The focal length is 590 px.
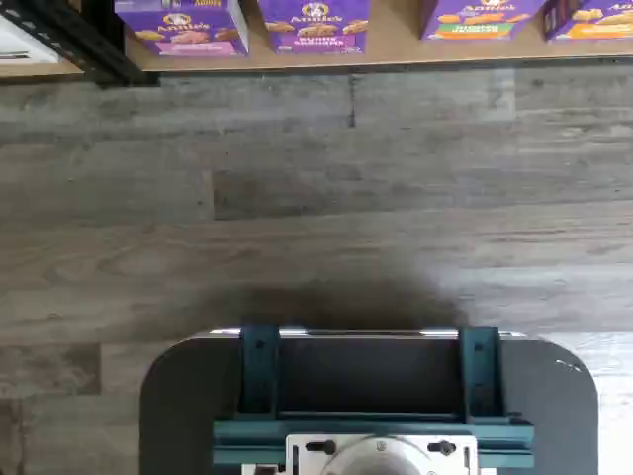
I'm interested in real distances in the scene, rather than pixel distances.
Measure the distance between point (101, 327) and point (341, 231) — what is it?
1.407ft

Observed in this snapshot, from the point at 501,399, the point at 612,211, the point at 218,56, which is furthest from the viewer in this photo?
the point at 612,211

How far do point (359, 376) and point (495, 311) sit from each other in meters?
0.411

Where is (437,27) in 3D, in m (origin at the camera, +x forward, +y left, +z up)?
(0.851, -0.160, 0.313)

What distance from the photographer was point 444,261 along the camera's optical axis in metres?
0.980

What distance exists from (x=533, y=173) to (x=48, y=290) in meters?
0.822

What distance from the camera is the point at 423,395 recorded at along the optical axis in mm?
643

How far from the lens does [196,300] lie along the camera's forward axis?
0.991 metres

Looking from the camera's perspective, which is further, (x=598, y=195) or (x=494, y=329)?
(x=598, y=195)

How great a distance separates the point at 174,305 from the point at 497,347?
0.566 m

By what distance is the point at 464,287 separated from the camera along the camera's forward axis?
3.213 ft

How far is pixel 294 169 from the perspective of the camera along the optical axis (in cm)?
98.8

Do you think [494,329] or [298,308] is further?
[298,308]

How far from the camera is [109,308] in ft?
3.261

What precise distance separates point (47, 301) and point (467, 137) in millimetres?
745

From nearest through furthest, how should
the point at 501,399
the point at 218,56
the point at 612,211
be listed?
the point at 501,399
the point at 218,56
the point at 612,211

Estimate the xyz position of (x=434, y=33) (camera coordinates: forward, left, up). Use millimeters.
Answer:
(876, -160, 314)

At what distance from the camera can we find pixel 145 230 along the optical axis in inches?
39.15

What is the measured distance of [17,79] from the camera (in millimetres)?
1000

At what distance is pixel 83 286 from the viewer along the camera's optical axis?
3.265ft

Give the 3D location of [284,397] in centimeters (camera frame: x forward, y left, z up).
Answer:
(65.0, 4.4, -16.2)

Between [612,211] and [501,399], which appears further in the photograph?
[612,211]

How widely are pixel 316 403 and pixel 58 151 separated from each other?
64.7 centimetres
